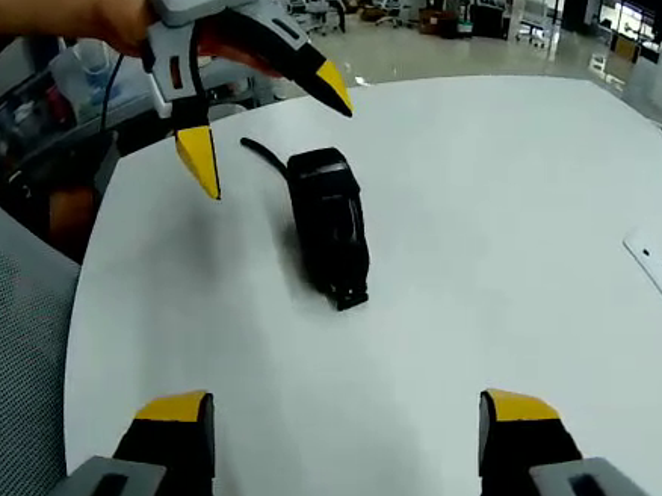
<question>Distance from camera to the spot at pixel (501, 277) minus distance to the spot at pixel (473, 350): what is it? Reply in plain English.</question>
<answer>The spot at pixel (501, 277) sits 0.035 metres further back.</answer>
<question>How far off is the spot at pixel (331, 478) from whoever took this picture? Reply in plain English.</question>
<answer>Around 0.153 metres.</answer>
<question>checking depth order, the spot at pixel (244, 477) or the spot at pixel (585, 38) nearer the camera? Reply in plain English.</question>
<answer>Should be the spot at pixel (244, 477).</answer>
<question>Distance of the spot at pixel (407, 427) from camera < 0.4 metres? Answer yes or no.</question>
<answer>yes</answer>
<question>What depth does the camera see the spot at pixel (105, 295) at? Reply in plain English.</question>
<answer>0.257 metres, roughly.</answer>
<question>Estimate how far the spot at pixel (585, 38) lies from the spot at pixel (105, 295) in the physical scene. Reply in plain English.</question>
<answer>My estimate is 6.841 metres.</answer>
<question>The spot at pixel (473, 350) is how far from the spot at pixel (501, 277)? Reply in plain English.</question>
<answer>It's about 0.070 metres.</answer>
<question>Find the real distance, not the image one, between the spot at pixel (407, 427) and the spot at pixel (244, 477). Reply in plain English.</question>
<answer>Looks like 0.107 metres.</answer>
